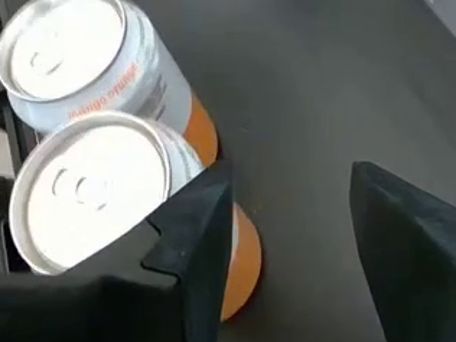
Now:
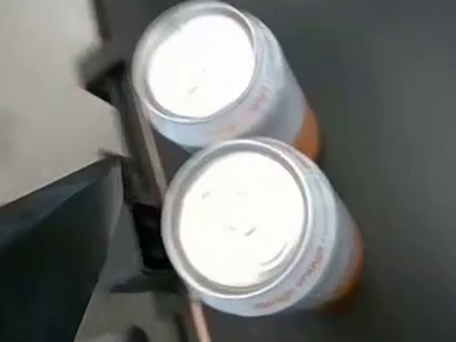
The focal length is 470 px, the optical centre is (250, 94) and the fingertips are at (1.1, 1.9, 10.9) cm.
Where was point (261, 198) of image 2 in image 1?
[120, 170]
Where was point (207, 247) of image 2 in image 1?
[53, 225]
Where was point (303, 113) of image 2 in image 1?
[191, 106]
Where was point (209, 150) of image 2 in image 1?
[67, 125]
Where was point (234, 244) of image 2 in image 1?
[82, 219]
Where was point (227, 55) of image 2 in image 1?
[95, 34]
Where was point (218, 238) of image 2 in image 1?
[67, 214]
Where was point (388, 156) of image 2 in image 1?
[289, 160]
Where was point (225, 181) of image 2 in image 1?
[83, 156]
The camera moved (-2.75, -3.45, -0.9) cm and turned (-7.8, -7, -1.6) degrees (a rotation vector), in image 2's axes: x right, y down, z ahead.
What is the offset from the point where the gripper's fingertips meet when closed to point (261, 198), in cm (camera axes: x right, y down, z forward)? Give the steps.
Match in image 1: (120, 170)
Lens distortion: small
Without the rotation = (120, 170) rotated by (7.8, 7, 1.6) degrees = (180, 101)
Disparity in y = 101 - 198 = -97 px
Pixels from centre = 101 - 94 = 7 px
Depth = (focal length * move down - pixels from centre * move ahead) / disparity = (470 * (-3.45) - 7 * (-0.9)) / (-97) = (-1621.5 - (-6.3)) / (-97) = -1615.2 / (-97) = 16.7 cm
Right of the camera = (x - centre x) * depth / focal length = (261 - 250) * 16.7 / 470 = 0.4 cm
Down from the camera = (y - centre y) * depth / focal length = (198 - 94) * 16.7 / 470 = 3.7 cm
From the fingertips = (right, down, depth) - fingertips = (0.4, 3.7, 16.7) - (1.1, 1.9, 10.9) = (-0.7, 1.8, 5.8) cm
Between the fingers? no
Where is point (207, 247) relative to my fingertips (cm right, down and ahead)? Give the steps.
Match in image 1: (53, 225)
Lens distortion: small
Without the rotation = (53, 225) rotated by (7.8, 7, 1.6) degrees = (119, 150)
Disparity in y = 150 - 247 = -97 px
Pixels from centre = 150 - 94 = 56 px
Depth = (focal length * move down - pixels from centre * move ahead) / disparity = (470 * (-3.45) - 56 * (-0.9)) / (-97) = (-1621.5 - (-50.4)) / (-97) = -1571.1 / (-97) = 16.2 cm
Right of the camera = (x - centre x) * depth / focal length = (207 - 250) * 16.2 / 470 = -1.5 cm
Down from the camera = (y - centre y) * depth / focal length = (247 - 94) * 16.2 / 470 = 5.3 cm
From the fingertips = (right, down, depth) - fingertips = (-1.5, 5.3, 16.2) - (1.1, 1.9, 10.9) = (-2.6, 3.4, 5.3) cm
Between the fingers? no
